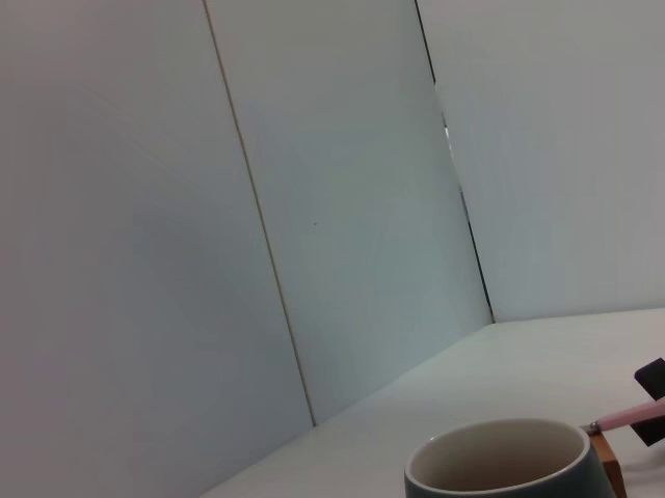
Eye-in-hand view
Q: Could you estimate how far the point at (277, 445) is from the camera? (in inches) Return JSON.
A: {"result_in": 24.6}
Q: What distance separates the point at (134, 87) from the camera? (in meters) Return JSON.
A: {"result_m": 0.577}
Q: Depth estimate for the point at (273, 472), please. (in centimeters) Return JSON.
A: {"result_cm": 57.0}
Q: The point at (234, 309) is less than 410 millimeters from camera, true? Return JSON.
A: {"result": false}
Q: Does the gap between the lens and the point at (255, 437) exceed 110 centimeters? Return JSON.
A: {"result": false}
